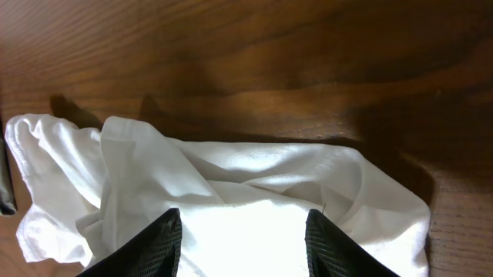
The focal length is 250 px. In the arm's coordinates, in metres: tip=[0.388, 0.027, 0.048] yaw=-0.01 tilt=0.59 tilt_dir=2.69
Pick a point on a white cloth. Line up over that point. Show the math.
White cloth: pixel (199, 173)
Spot straight below the gripper: (293, 185)
Gap right in the image ~ -0.060 m
Gap up in the image ~ -0.001 m
Image right, in the arm's axes = (cos(yaw), sin(yaw)) = (cos(-0.01), sin(-0.01)) = (1.000, -0.010)
Image up, in the arm's axes = (-sin(yaw), cos(yaw)) = (0.010, 1.000)
Move = gap right * image right + gap up * image up = -0.060 * (1.000, -0.010) + (-0.001) * (0.010, 1.000) = (-0.060, 0.000) m
Target = tip + move = (0.388, 0.027) + (-0.060, 0.000) = (0.328, 0.027) m
Length of the move = sqrt((-0.060)**2 + 0.000**2) = 0.060 m
Lined up already (within 0.02 m)? 0.060 >= 0.02, so no
